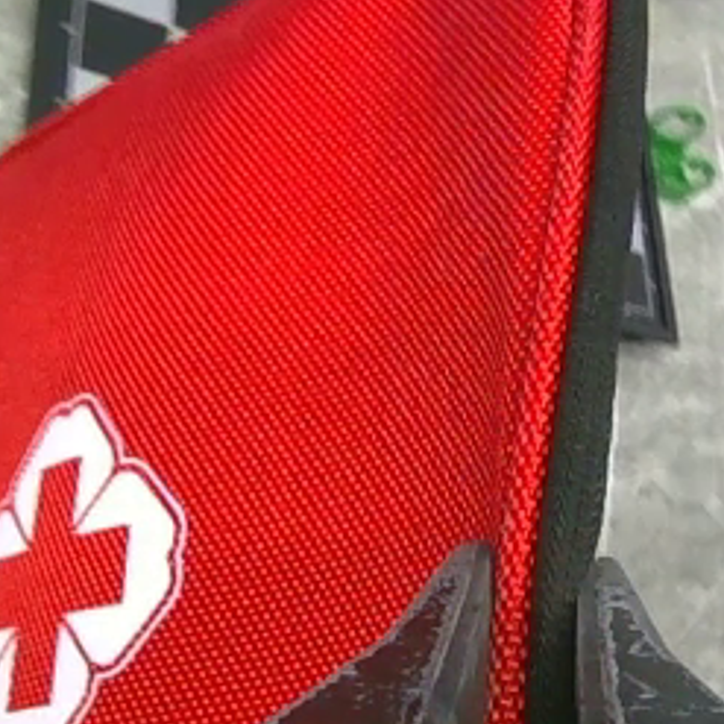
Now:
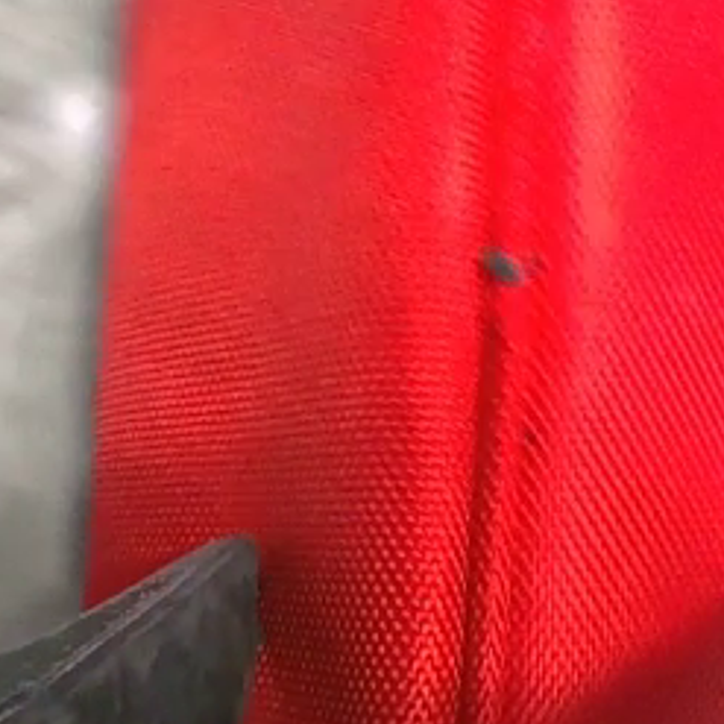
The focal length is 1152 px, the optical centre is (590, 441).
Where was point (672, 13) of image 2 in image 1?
hidden
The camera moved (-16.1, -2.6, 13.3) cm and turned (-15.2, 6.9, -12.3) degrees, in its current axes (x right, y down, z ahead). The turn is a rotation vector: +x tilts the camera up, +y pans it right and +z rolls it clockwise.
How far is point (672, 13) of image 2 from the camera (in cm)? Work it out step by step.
Match in image 1: hidden, so can't triangulate
Estimated depth ≈ 15.3 cm
